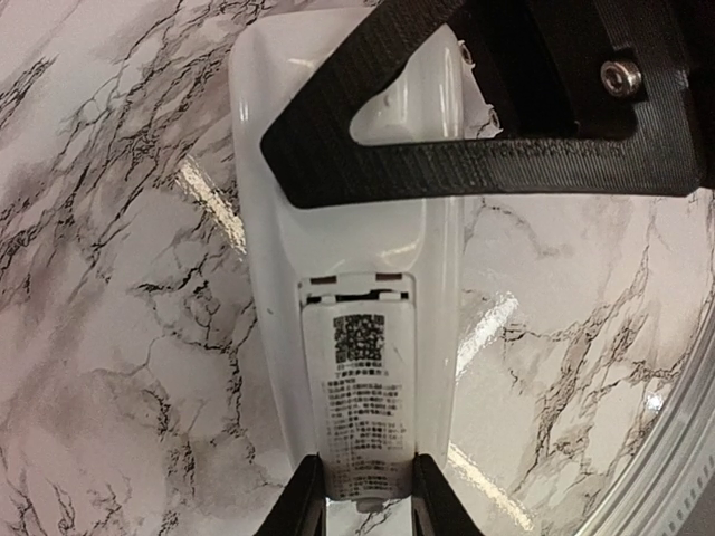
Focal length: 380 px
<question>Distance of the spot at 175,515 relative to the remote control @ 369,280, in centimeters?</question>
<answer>13.8 centimeters or so.</answer>
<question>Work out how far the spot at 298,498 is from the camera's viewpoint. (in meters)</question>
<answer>Depth: 0.070 meters.</answer>
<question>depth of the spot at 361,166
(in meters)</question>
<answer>Looks like 0.061 meters.</answer>
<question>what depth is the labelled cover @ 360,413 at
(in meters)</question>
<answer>Maybe 0.082 meters.</answer>
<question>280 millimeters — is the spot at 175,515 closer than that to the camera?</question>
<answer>yes</answer>
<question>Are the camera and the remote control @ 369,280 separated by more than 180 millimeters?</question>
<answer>no</answer>
